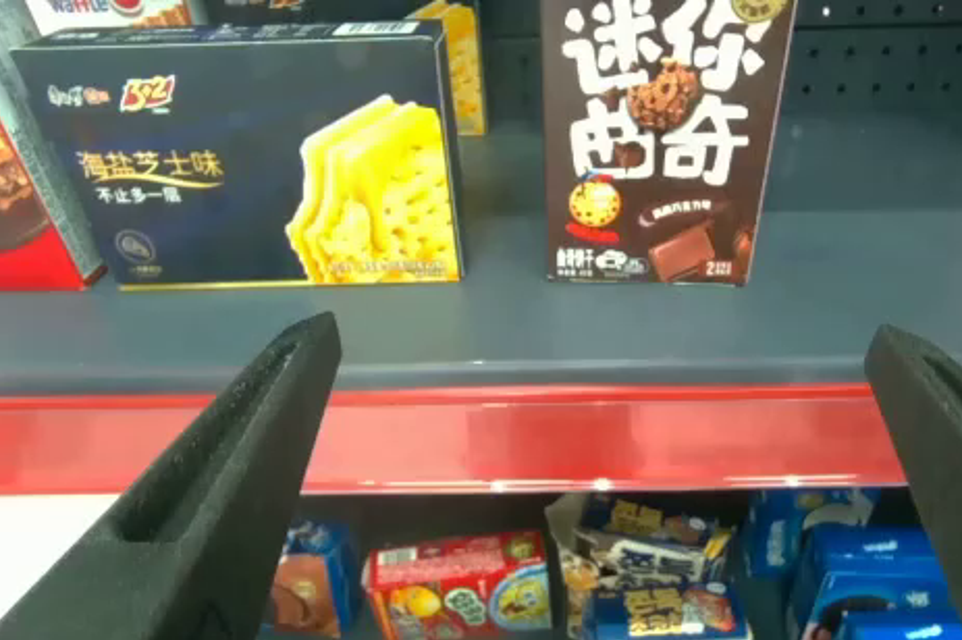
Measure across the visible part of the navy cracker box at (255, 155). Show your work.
Physical span ≈ 15.6 cm
Endpoints: (53, 160), (456, 151)
Apparent span = √((456 - 53)² + (160 - 151)²) = 403 px
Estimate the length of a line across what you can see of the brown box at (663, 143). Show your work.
Physical span ≈ 8.7 cm
Endpoints: (545, 143), (771, 143)
Apparent span = 771 - 545 = 226 px
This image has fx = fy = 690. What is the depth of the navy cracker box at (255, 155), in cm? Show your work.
Depth = focal length · physical span / apparent span = 690 · 15.6 / 403 = 26.7 cm
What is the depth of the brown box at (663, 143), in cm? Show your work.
Depth = focal length · physical span / apparent span = 690 · 8.7 / 226 = 26.6 cm
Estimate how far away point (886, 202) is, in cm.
37.2
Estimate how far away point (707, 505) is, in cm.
51.7
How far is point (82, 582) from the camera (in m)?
0.072
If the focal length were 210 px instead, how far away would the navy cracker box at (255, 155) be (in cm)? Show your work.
Depth = focal length · physical span / apparent span = 210 · 15.6 / 403 = 8.1 cm
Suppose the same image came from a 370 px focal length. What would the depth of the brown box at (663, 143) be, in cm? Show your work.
Depth = focal length · physical span / apparent span = 370 · 8.7 / 226 = 14.2 cm
